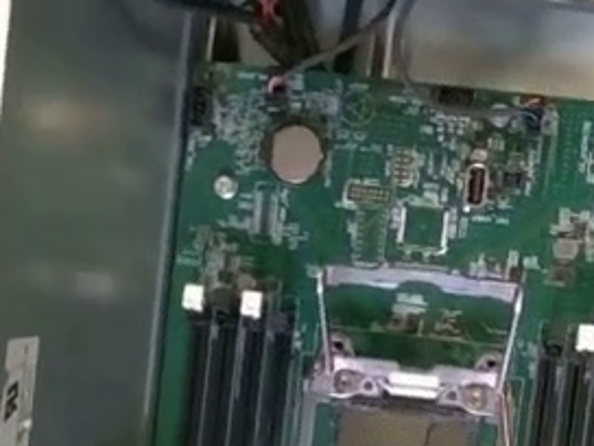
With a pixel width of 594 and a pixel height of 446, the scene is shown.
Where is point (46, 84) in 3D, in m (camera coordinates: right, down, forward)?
(-0.059, -0.032, 0.215)

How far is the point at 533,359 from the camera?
0.29 meters

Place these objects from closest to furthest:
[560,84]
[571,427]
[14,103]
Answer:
[14,103] < [571,427] < [560,84]

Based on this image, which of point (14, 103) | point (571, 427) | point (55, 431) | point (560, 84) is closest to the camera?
point (14, 103)

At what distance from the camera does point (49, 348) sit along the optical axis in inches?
8.97

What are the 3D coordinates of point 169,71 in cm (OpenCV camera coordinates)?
(-4.2, -5.0, 30.2)

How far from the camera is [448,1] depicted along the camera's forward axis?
0.32 meters

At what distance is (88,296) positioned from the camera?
9.86 inches

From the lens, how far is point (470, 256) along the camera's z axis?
0.30 meters

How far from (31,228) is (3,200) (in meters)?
0.02

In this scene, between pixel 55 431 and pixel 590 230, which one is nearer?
pixel 55 431

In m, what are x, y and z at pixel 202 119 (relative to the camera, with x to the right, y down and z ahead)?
(-0.033, -0.036, 0.313)

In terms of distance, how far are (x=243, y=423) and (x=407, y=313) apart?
0.07m

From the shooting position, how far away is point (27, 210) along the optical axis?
0.687 ft

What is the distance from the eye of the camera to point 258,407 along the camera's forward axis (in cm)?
30.8

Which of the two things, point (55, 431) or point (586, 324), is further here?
point (586, 324)

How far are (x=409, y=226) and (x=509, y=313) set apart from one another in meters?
0.05

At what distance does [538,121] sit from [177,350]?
0.15m

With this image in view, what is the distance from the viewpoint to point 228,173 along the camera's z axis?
31.7cm

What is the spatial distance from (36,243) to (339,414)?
13.1cm

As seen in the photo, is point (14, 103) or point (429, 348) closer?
point (14, 103)

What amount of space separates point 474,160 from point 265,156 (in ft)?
0.24

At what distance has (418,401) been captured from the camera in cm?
29.6
